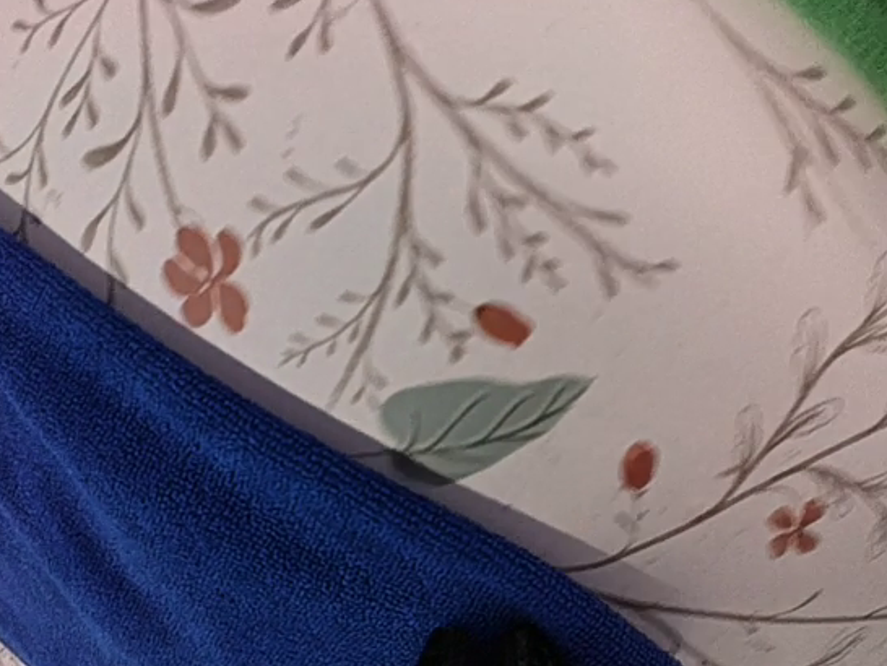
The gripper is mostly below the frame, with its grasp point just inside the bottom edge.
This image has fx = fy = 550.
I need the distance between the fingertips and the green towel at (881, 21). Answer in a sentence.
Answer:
The separation between the fingertips and the green towel at (881, 21) measures 124 mm.
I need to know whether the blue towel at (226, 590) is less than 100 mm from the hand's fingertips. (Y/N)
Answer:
Y
